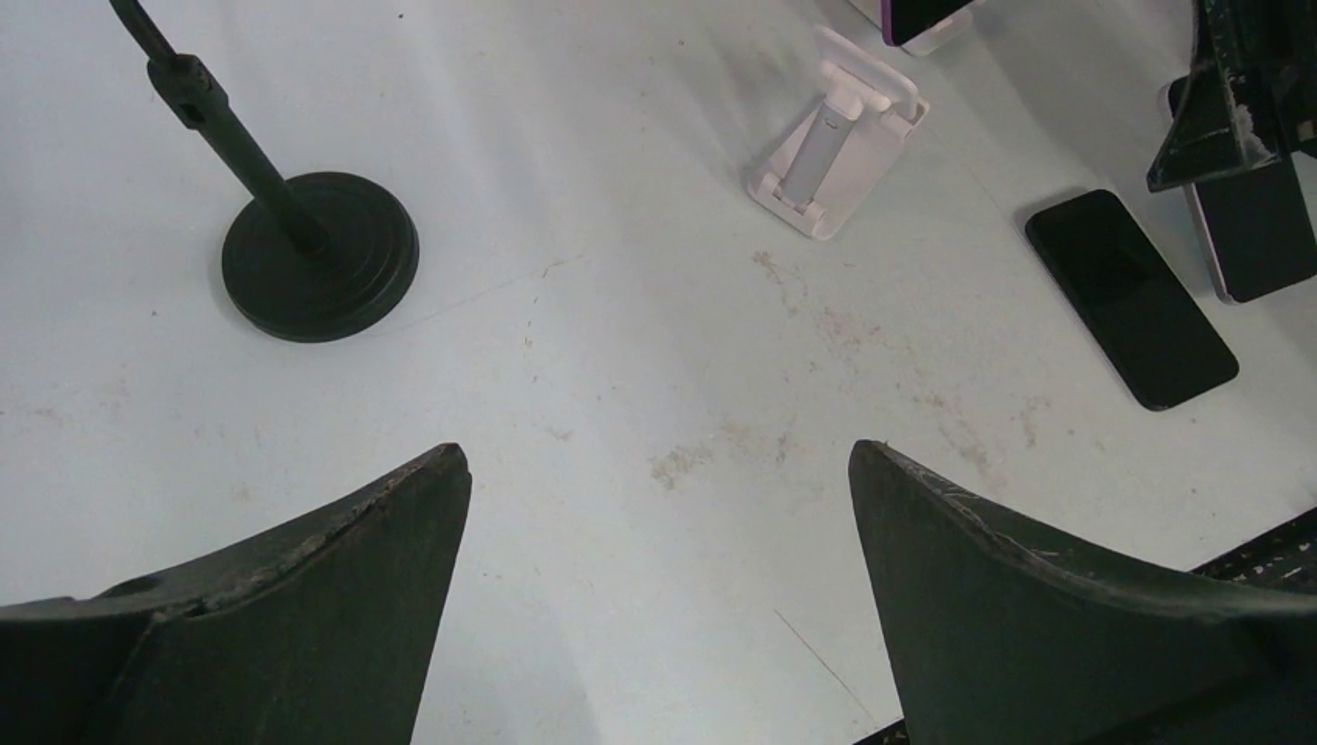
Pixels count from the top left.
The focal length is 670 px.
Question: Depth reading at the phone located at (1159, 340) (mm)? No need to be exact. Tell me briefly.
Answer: Estimated at 415 mm.

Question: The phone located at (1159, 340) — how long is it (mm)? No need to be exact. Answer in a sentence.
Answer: It's about 146 mm long.

